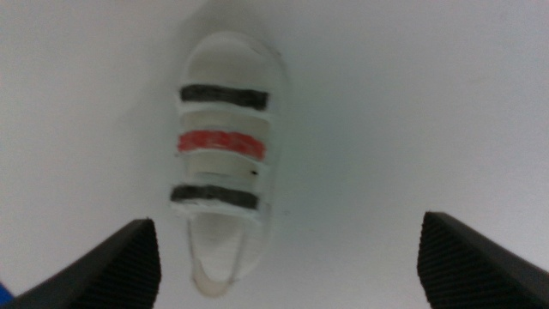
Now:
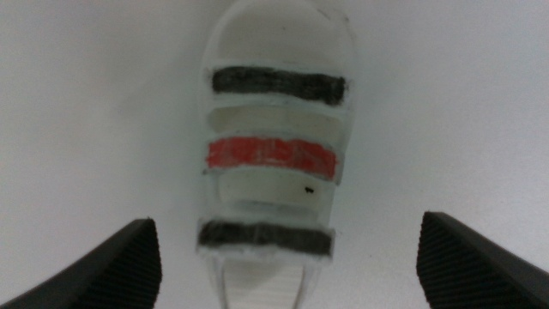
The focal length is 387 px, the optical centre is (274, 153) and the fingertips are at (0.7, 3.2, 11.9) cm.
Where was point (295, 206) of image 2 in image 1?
[234, 177]
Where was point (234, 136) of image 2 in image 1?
[194, 130]
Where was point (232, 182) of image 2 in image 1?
[194, 161]
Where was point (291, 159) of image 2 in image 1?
[230, 144]
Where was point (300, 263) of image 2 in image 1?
[237, 214]
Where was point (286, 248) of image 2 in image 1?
[226, 202]
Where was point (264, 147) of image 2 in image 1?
[212, 136]
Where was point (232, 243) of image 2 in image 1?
[191, 198]
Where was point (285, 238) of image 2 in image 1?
[225, 195]
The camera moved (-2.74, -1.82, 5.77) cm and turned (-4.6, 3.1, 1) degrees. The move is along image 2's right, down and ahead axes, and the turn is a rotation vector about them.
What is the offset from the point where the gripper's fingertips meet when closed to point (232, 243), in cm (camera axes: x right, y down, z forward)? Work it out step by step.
Match in image 1: (191, 198)
Lens distortion: small
Without the rotation = (191, 198) rotated by (4.6, -3.1, -1) degrees = (170, 169)
Shift in y = 169 - 243 = -74 px
Pixels from centre = 169 - 153 = 16 px
Depth = (focal length * move down - pixels from centre * move ahead) / shift = (387 * (-1.82) - 16 * 5.77) / (-74) = (-704.34 - 92.32) / (-74) = -796.66 / (-74) = 10.8 cm
Right of the camera = (x - centre x) * depth / focal length = (232 - 274) * 10.8 / 387 = -1.2 cm
Down from the camera = (y - centre y) * depth / focal length = (243 - 153) * 10.8 / 387 = 2.5 cm
Offset = (right, down, depth) - fingertips = (-1.2, 2.5, 10.8) - (0.7, 3.2, 11.9) = (-1.9, -0.7, -1.1) cm
Between the fingers? yes
